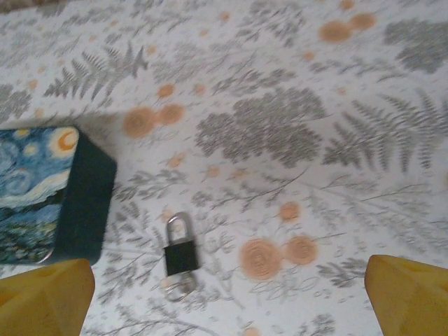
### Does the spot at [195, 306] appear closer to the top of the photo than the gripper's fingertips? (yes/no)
No

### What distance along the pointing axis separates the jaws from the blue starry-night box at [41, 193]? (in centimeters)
Approx. 14.0 centimeters

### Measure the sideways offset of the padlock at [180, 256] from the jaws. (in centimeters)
Left: 4.4 centimeters

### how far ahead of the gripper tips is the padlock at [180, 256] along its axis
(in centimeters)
Approx. 13.6 centimeters

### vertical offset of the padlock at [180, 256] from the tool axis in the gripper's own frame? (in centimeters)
Down: 11.9 centimeters

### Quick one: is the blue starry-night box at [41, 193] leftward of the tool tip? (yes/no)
Yes

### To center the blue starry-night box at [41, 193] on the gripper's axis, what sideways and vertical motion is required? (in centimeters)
Left: 16.4 centimeters / down: 5.1 centimeters

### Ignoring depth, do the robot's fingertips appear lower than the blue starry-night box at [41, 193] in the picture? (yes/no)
Yes

